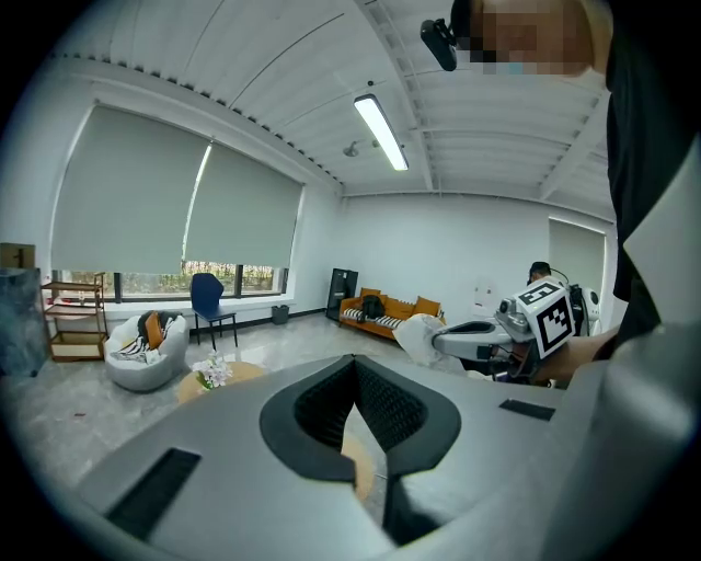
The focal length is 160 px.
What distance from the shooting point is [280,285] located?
312.6 centimetres

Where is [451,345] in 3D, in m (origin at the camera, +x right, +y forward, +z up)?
(0.129, 0.184, -0.089)

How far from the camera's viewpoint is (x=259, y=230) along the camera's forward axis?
2.428 metres

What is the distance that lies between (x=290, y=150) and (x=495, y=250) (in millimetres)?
3793

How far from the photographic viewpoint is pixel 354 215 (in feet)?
12.172

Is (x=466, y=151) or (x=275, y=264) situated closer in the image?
(x=466, y=151)

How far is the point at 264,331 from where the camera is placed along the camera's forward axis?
2.276m

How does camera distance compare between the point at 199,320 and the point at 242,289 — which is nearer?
the point at 199,320

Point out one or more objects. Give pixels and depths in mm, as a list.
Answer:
- flowers (213, 373): 534 mm

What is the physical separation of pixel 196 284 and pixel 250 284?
1095 mm

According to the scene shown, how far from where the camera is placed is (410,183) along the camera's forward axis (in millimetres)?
2946

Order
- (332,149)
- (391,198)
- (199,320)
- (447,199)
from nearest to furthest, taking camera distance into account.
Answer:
(199,320)
(332,149)
(447,199)
(391,198)

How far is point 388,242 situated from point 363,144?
184.4 centimetres

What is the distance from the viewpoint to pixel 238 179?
195.3 centimetres

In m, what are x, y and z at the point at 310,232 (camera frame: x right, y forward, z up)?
(-0.814, 3.224, 0.882)

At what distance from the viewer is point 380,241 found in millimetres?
3344

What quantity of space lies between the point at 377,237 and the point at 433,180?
1.555 m

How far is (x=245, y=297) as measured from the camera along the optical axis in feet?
8.069
